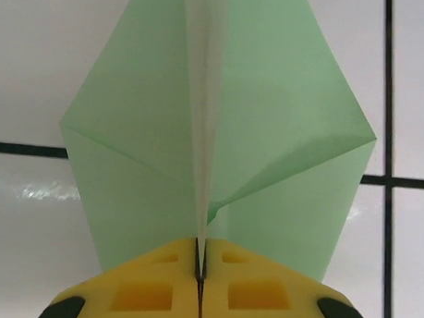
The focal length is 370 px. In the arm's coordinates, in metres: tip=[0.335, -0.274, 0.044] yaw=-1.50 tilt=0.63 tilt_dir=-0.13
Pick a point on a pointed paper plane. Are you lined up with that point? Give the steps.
Pointed paper plane: at (272, 86)
Where the gripper would land if lowered vertically: (186, 238)
Error right in the picture ≈ 0.031 m
Error up in the picture ≈ 0.055 m
Picture right, in the arm's axes = (cos(yaw), sin(yaw)) = (cos(-1.50), sin(-1.50)) = (0.071, -0.997)
Picture up, in the arm's axes = (-sin(yaw), cos(yaw)) = (0.997, 0.071)
Move = error right × picture right + error up × picture up = 0.031 × (0.071, -0.997) + 0.055 × (0.997, 0.071) = (0.057, -0.027) m
New position = tip + move = (0.335, -0.274) + (0.057, -0.027) = (0.392, -0.301) m
Length of the move = √(0.057² + (-0.027)²) = 0.063 m
Lined up (within 0.02 m)? 0.063 ≥ 0.02, so no
